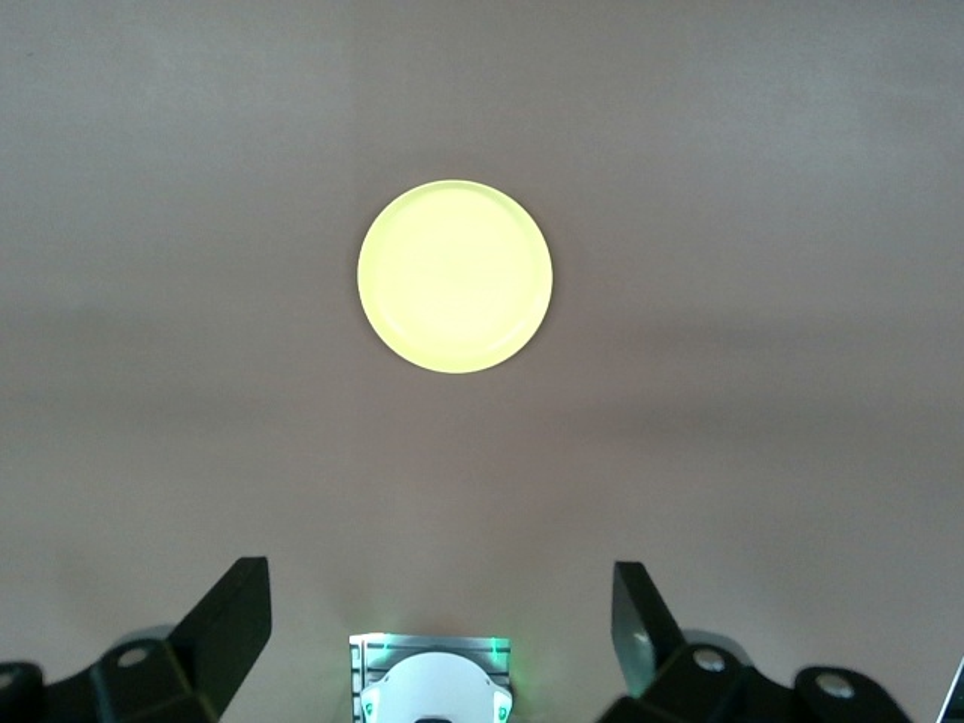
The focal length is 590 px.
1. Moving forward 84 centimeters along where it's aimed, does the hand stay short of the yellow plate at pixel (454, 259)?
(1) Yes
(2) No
(2) No
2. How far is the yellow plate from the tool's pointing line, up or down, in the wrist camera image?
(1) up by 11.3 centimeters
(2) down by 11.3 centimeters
(1) up by 11.3 centimeters
